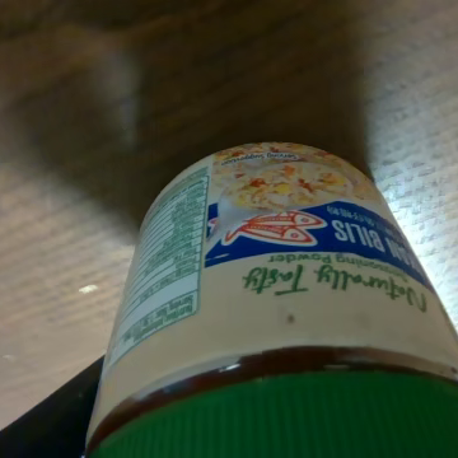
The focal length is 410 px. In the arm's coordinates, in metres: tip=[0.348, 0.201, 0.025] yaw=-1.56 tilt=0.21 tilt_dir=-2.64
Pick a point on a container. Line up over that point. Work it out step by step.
Container: at (286, 351)
Spot straight below the gripper: (267, 275)
Gap right in the picture ≈ -0.001 m
Gap up in the picture ≈ 0.038 m (measured in the arm's xy plane; from this camera angle, the point appears below the landing spot)
Picture right, in the arm's axes = (cos(yaw), sin(yaw)) = (cos(-1.56), sin(-1.56)) = (0.011, -1.000)
Picture up, in the arm's axes = (-sin(yaw), cos(yaw)) = (1.000, 0.011)
Move = gap right × picture right + gap up × picture up = -0.001 × (0.011, -1.000) + 0.038 × (1.000, 0.011) = (0.038, 0.001) m
Goal = tip + move = (0.348, 0.201) + (0.038, 0.001) = (0.386, 0.202) m
Length of the move = √(0.038² + 0.001²) = 0.038 m
Lined up before the move (within 0.02 m)? 0.038 ≥ 0.02, so no
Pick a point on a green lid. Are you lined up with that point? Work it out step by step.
Green lid: at (323, 414)
Spot straight below the gripper: (267, 275)
Gap right in the picture ≈ 0.002 m
Gap up in the picture ≈ 0.036 m (measured in the arm's xy plane; from this camera angle, the point appears below the landing spot)
Picture right, in the arm's axes = (cos(yaw), sin(yaw)) = (cos(-1.56), sin(-1.56)) = (0.011, -1.000)
Picture up, in the arm's axes = (-sin(yaw), cos(yaw)) = (1.000, 0.011)
Move = gap right × picture right + gap up × picture up = 0.002 × (0.011, -1.000) + 0.036 × (1.000, 0.011) = (0.036, -0.002) m
Goal = tip + move = (0.348, 0.201) + (0.036, -0.002) = (0.384, 0.199) m
Length of the move = √(0.036² + (-0.002)²) = 0.036 m
Lined up (within 0.02 m)? 0.036 ≥ 0.02, so no
